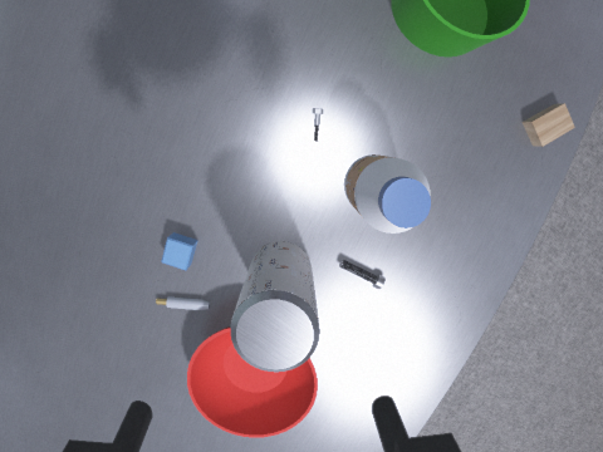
* **offset from gripper axis to the bolt at (317,122) (cm):** 3.9 to the right, then 11.3 up
* **the bottle sideways distance from gripper (cm):** 7.2 to the right
* **the bowl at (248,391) L-R distance from jaws (cm):** 2.2 to the left
* **finger-to-plug gap (cm):** 23.0
* **approach-axis distance from the gripper tips to the bolt at (363,274) (cm):** 20.9
* **forward reach from the gripper tips to the bolt at (317,122) (cm):** 21.6
